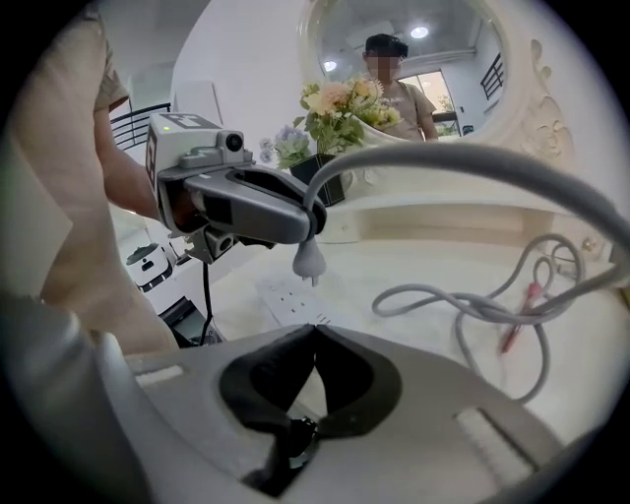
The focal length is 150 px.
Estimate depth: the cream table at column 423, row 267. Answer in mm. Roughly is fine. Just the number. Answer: 211
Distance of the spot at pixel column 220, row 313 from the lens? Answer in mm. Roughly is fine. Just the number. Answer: 252
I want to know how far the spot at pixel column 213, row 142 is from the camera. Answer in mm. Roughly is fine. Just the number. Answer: 106
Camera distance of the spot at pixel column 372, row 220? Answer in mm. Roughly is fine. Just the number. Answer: 346
